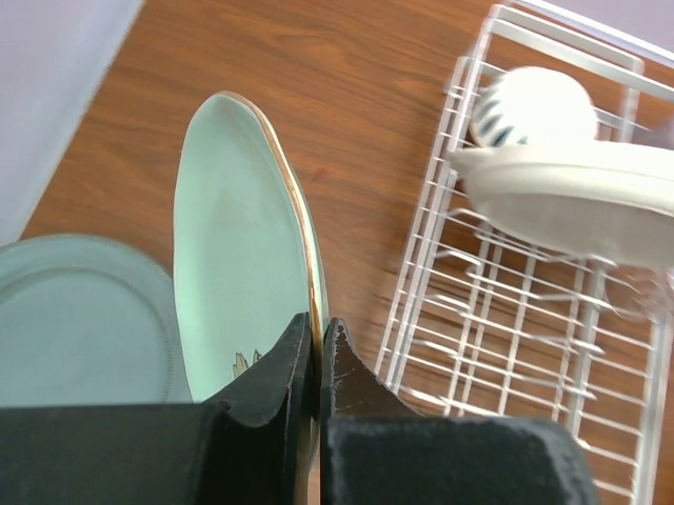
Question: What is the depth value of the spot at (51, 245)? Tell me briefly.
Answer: The depth of the spot at (51, 245) is 33.0 centimeters.

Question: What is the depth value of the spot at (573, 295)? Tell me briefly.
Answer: The depth of the spot at (573, 295) is 39.3 centimeters.

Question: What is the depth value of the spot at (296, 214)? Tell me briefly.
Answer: The depth of the spot at (296, 214) is 13.3 centimeters.

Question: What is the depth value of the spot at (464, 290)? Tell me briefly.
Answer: The depth of the spot at (464, 290) is 40.6 centimeters.

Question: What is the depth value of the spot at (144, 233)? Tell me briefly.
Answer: The depth of the spot at (144, 233) is 38.2 centimeters.

